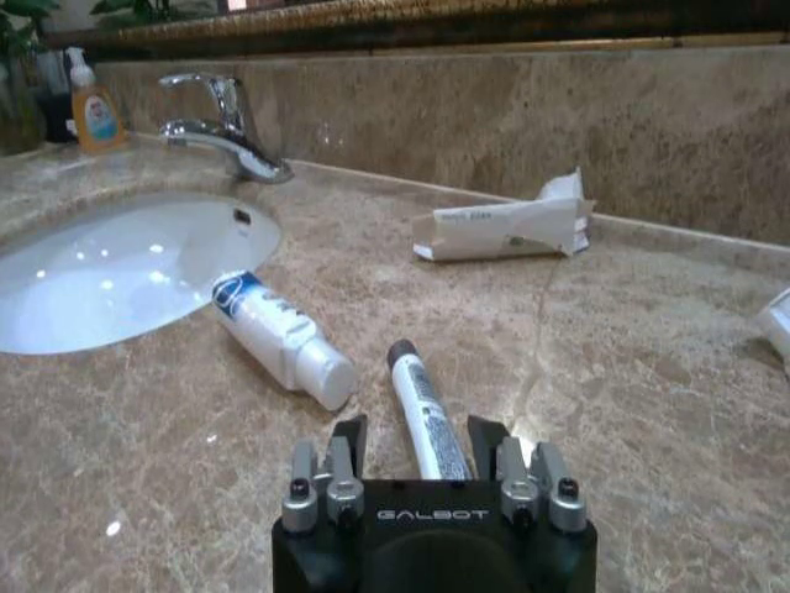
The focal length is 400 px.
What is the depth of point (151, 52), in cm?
84.9
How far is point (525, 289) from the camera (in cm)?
33.0
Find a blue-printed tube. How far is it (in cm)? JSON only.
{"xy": [280, 337], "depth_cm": 26.4}
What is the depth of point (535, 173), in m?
0.434
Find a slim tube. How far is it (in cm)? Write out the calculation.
Pixel: (424, 410)
Endpoints: (405, 420), (442, 406)
Span in the image = √((442 − 405)² + (420 − 406)²) = 40 px
Actual span ≈ 2.2 cm
Depth = focal length × actual span ÷ span in the image = 400 × 2.2 ÷ 40 = 22.0 cm
